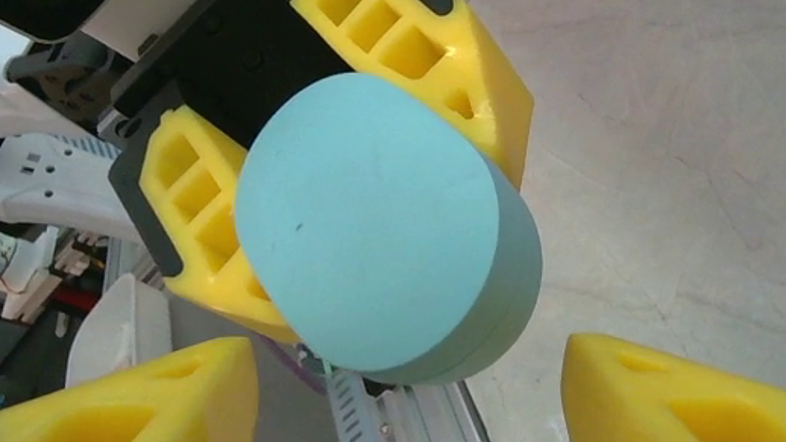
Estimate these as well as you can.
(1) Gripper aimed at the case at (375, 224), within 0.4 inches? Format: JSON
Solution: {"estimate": false}
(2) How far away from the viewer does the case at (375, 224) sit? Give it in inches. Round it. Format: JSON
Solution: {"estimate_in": 3}
